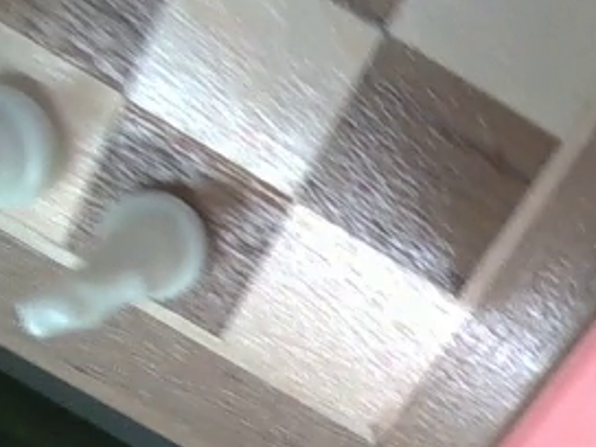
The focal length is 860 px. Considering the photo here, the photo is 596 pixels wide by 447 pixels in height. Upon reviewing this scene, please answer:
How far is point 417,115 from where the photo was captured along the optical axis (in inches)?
5.15

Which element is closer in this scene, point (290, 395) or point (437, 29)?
point (437, 29)

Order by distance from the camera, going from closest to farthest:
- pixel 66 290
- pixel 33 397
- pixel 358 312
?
pixel 66 290 < pixel 358 312 < pixel 33 397

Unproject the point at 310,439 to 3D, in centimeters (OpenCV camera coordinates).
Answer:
(0.2, 3.9, 15.4)

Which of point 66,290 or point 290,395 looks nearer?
point 66,290

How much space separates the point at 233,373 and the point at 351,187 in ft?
0.136

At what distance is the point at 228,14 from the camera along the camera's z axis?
0.439ft

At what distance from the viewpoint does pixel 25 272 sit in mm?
158

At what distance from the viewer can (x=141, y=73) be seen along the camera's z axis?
0.462ft

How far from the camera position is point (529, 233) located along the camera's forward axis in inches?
5.19

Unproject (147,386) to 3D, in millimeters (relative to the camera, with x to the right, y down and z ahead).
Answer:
(-27, 30, 160)

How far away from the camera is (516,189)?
0.427 feet

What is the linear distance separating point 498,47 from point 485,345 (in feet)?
0.157

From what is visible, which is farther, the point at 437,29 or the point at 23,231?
the point at 23,231

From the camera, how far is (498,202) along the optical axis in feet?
0.432

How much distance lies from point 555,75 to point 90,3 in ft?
0.230

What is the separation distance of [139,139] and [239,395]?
0.048 metres

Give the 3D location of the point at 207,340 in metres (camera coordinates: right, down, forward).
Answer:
(-0.016, 0.021, 0.153)

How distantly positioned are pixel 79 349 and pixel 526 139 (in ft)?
0.289

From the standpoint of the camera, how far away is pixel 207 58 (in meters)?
0.137

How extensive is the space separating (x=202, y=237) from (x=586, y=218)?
62 millimetres

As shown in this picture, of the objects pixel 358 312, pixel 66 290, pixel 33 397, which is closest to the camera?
pixel 66 290

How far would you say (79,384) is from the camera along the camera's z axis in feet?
0.535
